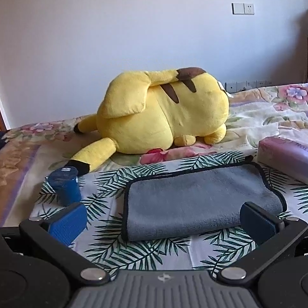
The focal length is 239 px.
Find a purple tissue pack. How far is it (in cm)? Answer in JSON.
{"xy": [291, 158], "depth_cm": 45.1}
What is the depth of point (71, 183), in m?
0.438
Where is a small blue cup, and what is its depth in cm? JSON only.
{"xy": [65, 184], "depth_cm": 42.9}
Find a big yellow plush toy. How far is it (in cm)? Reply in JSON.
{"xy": [163, 116], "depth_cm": 62.6}
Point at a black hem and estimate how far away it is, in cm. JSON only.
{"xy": [125, 210], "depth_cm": 41.7}
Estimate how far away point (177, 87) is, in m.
0.632
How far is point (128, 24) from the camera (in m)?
1.368
